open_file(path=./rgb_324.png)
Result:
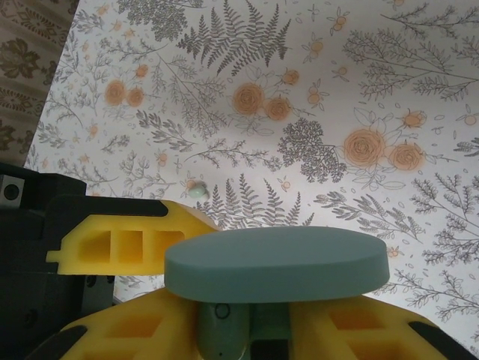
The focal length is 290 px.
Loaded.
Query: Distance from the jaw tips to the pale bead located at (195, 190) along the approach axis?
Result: Estimated 26.7 cm.
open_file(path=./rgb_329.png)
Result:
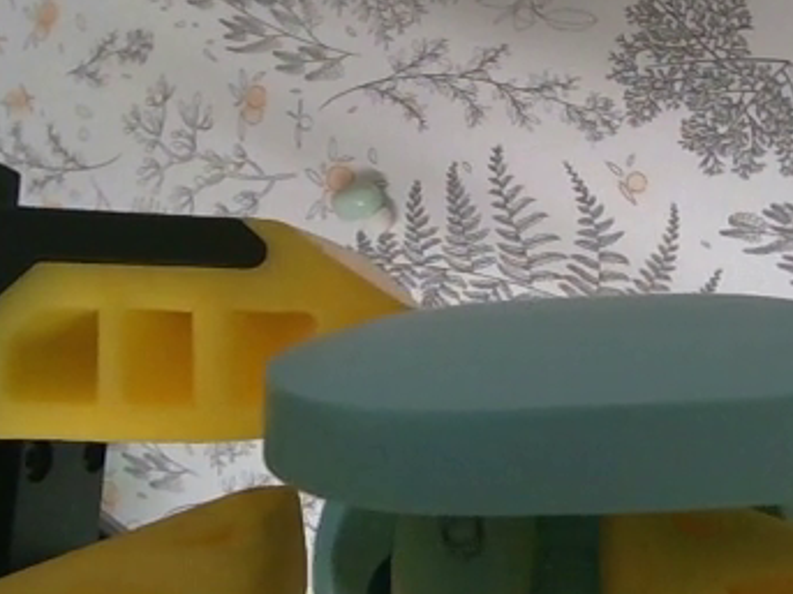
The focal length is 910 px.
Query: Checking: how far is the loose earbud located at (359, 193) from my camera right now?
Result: It's roughly 37.8 cm from the lens.
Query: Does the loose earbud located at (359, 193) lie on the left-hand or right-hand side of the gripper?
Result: From what I can see, left.
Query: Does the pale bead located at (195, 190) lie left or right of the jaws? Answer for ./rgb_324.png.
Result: I'd say left.
